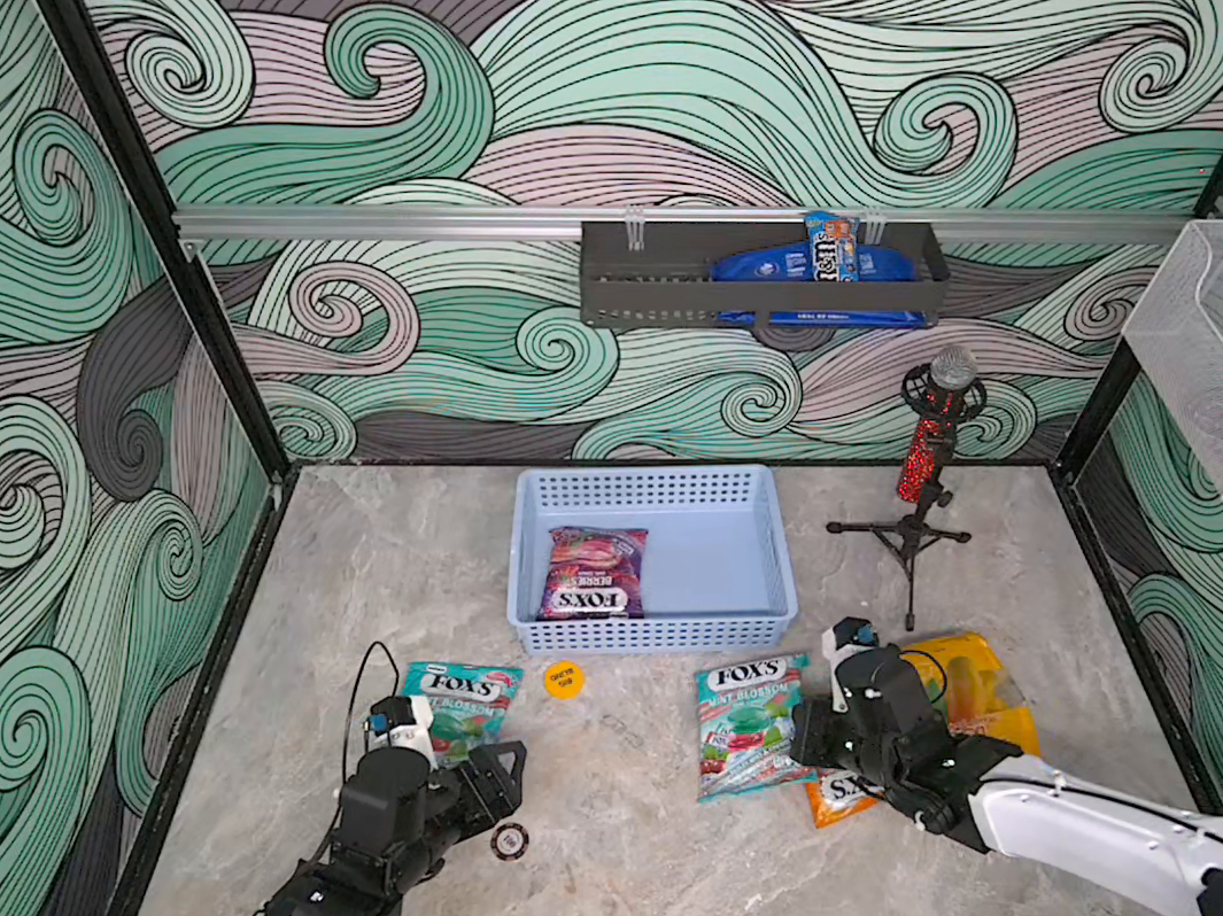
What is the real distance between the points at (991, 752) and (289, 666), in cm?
79.2
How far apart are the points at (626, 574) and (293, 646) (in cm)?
42.4
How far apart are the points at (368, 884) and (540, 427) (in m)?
0.72
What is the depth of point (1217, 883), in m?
0.45
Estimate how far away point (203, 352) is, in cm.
108.5
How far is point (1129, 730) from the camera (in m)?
0.96
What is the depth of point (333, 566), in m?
1.11
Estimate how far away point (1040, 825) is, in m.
0.57
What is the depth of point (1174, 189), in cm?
95.8
